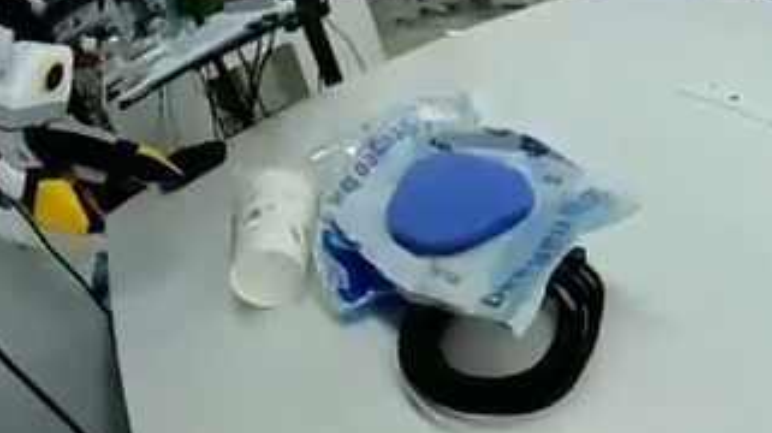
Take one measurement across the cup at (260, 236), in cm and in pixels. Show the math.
True size ≈ 5.3 cm
Edges: (233, 234), (310, 242)
Apparent size = sqrt((310 - 233)^2 + (242 - 234)^2) = 77 px
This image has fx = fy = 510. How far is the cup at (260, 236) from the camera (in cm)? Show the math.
Depth = focal length * true size / apparent size = 510 * 5.3 / 77 = 35.1 cm
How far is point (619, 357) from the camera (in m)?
0.242
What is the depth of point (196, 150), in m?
0.612
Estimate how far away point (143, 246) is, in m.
0.499
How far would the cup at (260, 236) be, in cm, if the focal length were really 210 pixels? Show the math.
Depth = focal length * true size / apparent size = 210 * 5.3 / 77 = 14.5 cm
